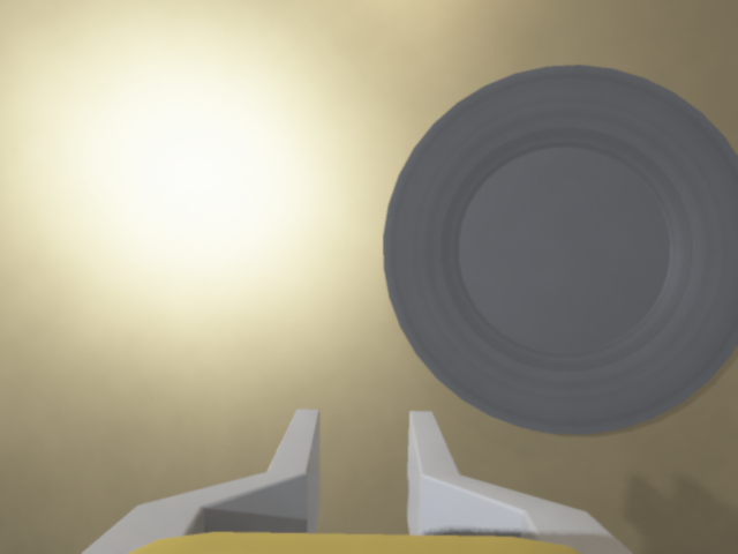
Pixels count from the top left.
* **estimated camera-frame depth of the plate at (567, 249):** 342 millimetres
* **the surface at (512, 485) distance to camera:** 345 millimetres
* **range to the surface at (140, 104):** 377 millimetres
